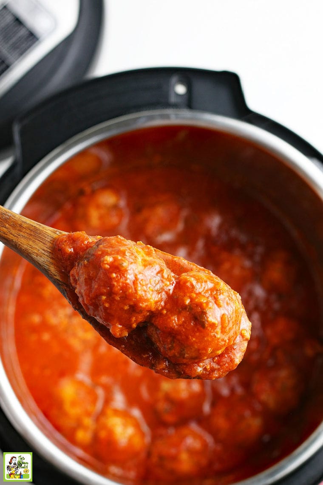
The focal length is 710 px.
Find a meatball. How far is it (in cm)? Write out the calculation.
Location: (121, 283)
Opposite edges: (73, 267), (165, 298)
Apparent span = sqrt((165 - 73)**2 + (298 - 267)**2) = 97 px
Real span ~ 3.8 cm
Depth = focal length * real span / apparent span = 710 * 3.8 / 97 = 27.8 cm
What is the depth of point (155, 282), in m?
0.279
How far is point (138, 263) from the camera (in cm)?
27.8
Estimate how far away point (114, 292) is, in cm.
27.3
